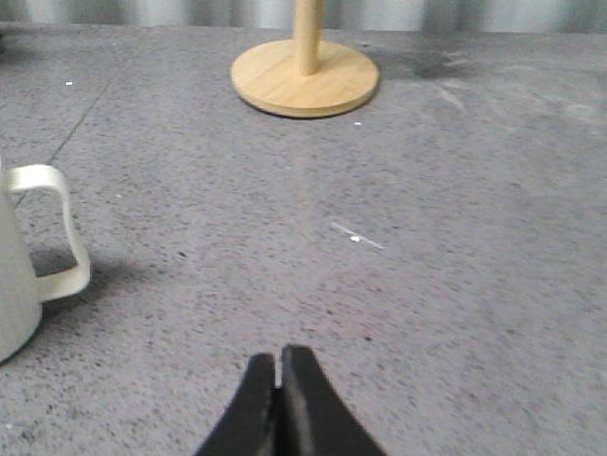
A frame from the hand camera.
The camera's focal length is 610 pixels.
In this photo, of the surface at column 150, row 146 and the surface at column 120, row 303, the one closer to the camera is the surface at column 120, row 303.
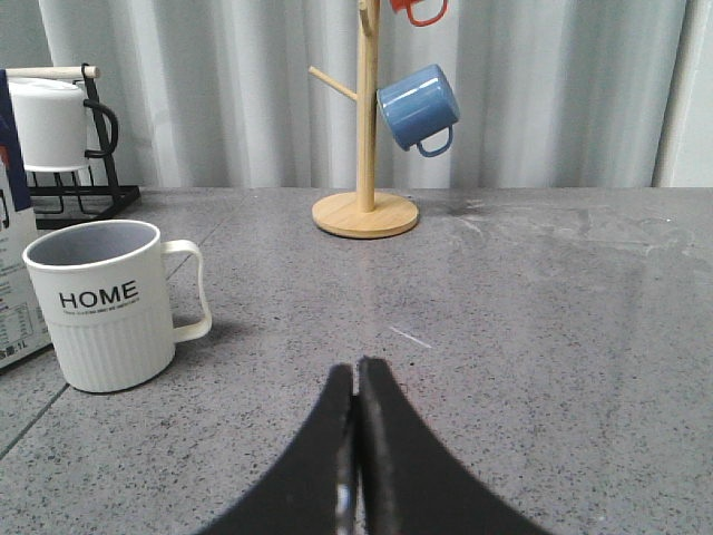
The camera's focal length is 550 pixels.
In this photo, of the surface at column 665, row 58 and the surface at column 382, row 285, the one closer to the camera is the surface at column 382, row 285.
